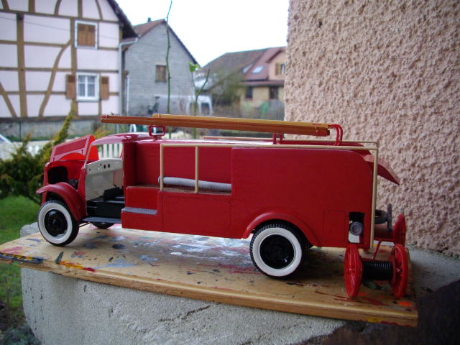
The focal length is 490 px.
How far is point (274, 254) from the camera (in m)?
0.64
